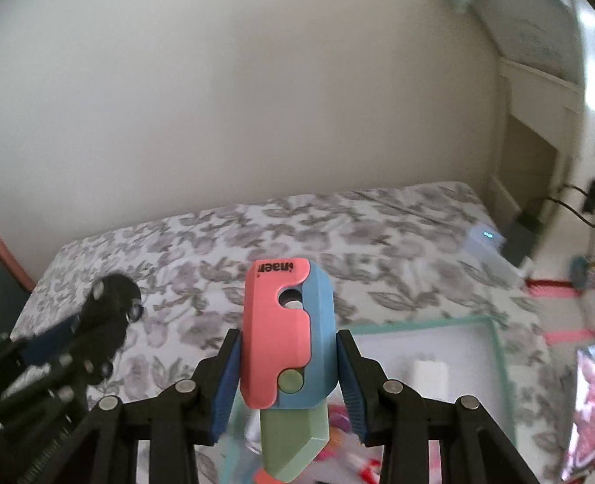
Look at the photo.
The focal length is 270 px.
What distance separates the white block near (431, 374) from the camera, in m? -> 0.222 m.
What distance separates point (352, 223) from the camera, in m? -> 0.456 m.
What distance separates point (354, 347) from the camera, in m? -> 0.097 m.
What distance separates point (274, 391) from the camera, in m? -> 0.093 m.
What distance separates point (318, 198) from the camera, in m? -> 0.531 m.
